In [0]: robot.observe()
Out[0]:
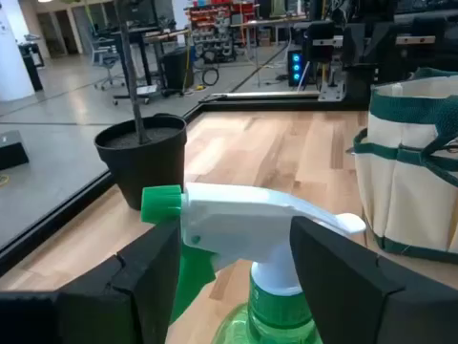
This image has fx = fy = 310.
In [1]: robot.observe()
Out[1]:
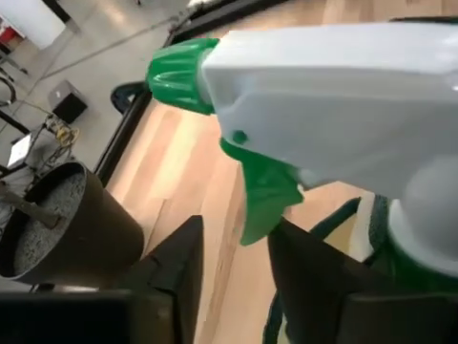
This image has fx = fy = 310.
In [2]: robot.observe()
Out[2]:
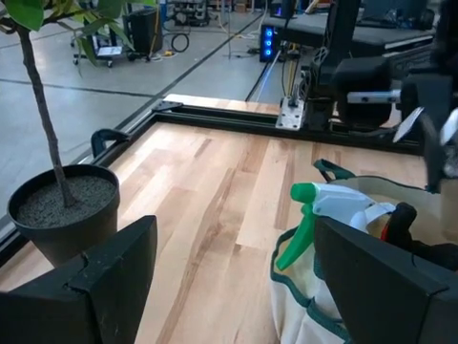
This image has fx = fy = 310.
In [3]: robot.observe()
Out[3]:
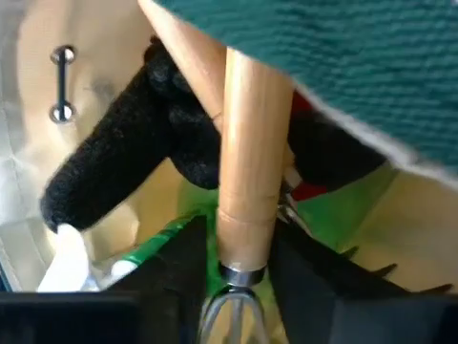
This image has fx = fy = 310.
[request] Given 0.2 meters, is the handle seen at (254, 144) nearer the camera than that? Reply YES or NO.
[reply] YES
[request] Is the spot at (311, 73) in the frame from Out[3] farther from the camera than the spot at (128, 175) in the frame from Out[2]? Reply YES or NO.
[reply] NO
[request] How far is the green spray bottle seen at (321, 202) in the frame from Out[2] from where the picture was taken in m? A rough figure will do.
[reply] around 0.23 meters
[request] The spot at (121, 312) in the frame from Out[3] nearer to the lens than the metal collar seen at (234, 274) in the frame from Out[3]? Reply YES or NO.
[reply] YES
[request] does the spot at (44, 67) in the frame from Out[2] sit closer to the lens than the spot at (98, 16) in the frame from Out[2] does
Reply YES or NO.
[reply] NO
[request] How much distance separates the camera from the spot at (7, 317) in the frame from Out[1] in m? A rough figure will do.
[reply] around 0.03 meters
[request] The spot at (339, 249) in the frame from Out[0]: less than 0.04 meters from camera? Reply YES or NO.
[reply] NO
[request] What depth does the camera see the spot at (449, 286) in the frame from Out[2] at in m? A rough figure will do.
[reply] around 0.06 meters
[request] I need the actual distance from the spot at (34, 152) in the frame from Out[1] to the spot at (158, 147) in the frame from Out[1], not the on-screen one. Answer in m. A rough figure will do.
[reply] around 3.21 meters
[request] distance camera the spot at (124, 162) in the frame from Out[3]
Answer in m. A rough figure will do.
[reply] around 0.11 meters
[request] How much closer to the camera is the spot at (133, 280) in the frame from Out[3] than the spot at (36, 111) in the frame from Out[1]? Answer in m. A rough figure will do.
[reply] 3.36 meters
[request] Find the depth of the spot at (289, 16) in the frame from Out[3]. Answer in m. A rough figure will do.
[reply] around 0.07 meters
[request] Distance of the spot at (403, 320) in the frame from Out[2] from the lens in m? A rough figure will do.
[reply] around 0.07 meters
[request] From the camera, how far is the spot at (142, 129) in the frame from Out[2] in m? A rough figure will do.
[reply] around 0.67 meters
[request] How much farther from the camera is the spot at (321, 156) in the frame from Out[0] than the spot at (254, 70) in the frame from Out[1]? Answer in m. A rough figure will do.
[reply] 0.29 meters
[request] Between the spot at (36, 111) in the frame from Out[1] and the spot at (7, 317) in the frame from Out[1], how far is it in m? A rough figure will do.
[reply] around 4.11 meters
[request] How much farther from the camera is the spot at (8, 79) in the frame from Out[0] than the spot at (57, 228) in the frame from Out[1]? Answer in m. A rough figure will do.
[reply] 3.14 meters
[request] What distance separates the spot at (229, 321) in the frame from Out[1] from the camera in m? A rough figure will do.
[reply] around 0.23 meters
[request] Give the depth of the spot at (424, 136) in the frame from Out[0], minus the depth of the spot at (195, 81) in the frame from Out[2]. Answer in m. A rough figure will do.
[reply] -3.34 meters
